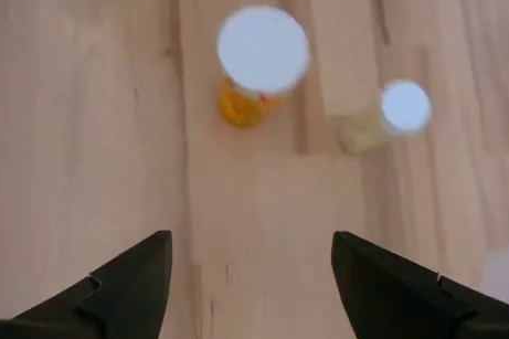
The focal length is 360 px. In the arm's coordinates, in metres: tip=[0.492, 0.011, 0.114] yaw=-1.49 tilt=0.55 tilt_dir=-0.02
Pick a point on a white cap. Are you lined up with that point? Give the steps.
White cap: at (263, 42)
Where the gripper would land: (230, 248)
Error right in the picture ≈ 0.011 m
Error up in the picture ≈ 0.096 m
Picture right, in the arm's axes = (cos(yaw), sin(yaw)) = (cos(-1.49), sin(-1.49)) = (0.081, -0.997)
Picture up, in the arm's axes = (-sin(yaw), cos(yaw)) = (0.997, 0.081)
Move = error right * picture right + error up * picture up = 0.011 * (0.081, -0.997) + 0.096 * (0.997, 0.081) = (0.097, -0.003) m
Goal = tip + move = (0.492, 0.011) + (0.097, -0.003) = (0.589, 0.008) m
Length of the move = sqrt(0.097^2 + (-0.003)^2) = 0.097 m
Lined up (within 0.02 m)? 0.097 >= 0.02, so no
